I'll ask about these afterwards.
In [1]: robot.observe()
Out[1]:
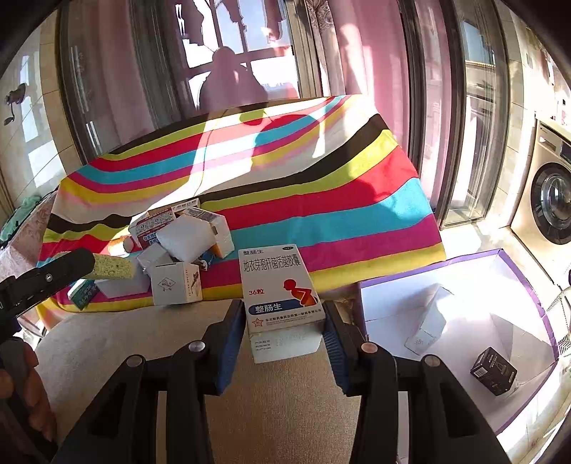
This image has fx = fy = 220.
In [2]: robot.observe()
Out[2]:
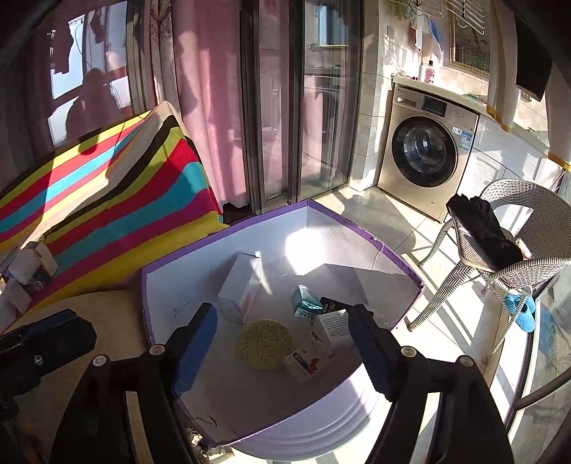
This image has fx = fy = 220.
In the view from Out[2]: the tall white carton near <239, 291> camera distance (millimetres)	294
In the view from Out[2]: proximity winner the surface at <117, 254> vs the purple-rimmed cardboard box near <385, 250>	surface at <117, 254>
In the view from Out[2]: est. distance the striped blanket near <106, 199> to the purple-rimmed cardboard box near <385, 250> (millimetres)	521
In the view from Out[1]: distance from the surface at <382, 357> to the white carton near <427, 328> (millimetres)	233
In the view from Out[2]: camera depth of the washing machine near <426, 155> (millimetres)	1154
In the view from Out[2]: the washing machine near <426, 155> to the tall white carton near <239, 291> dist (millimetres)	1507
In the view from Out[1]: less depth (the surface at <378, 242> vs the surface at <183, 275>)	surface at <183, 275>
